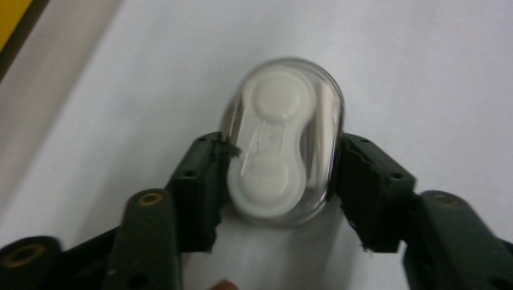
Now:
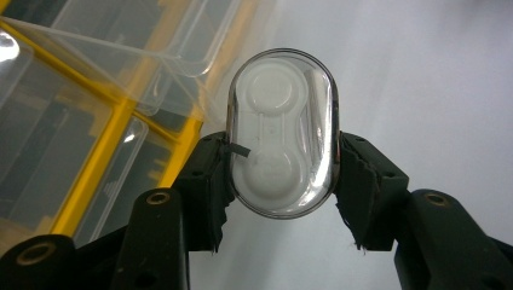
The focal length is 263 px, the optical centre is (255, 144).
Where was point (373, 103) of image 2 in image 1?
[415, 44]
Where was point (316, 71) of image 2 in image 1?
moved
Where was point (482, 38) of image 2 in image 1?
out of view
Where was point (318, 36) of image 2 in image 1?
out of view
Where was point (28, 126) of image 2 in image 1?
out of view
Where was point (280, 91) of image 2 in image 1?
moved
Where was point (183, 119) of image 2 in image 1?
out of view
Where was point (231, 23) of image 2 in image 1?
out of view
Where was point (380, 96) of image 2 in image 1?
[430, 29]
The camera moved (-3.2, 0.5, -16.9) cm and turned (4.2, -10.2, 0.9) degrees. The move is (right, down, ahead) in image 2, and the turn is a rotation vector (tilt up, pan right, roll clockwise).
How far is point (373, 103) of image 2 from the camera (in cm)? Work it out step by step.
In image 1: (415, 44)
Lens distortion: small
With the camera's turn undone = (415, 44) rotated by (-4.2, 10.2, -0.9) degrees = (480, 50)
Parallax in x = 480 − 373 = 107 px
Pixels from centre = 480 − 255 = 225 px
Depth = (focal length × move right − pixels from centre × move ahead) ÷ parallax = (263 × (-3.2) − 225 × (-16.9)) ÷ 107 = (-841.6 − (-3802.5)) ÷ 107 = 2960.9 ÷ 107 = 27.7 cm
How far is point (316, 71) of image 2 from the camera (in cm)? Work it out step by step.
In image 1: it moved, so can't triangulate
Estimated depth ≈ 9.8 cm
